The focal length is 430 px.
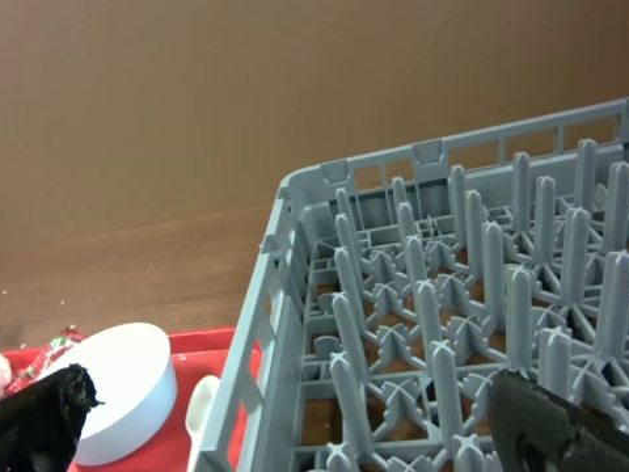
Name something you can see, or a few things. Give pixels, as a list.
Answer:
- pegs [475, 228]

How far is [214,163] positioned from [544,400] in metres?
0.593

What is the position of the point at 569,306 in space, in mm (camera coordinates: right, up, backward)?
(181, -50, -313)

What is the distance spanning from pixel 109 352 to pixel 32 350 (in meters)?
0.147

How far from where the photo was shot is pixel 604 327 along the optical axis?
0.873 feet

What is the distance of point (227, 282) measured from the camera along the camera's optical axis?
0.492 meters

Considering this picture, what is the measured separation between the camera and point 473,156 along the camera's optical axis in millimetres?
446

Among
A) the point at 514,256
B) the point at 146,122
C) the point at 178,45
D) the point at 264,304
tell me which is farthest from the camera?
the point at 146,122

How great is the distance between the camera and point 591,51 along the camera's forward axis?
511mm

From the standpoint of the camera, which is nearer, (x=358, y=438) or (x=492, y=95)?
(x=358, y=438)

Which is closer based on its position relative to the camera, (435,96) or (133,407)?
(133,407)

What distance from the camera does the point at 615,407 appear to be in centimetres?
24.3

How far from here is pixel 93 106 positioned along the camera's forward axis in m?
0.593

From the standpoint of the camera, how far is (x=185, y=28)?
1.738 feet

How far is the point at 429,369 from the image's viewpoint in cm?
29.5

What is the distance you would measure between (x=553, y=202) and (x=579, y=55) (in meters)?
0.263

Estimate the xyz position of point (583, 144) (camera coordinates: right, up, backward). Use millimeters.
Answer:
(246, 83, -402)

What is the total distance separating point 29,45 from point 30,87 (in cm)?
5.9
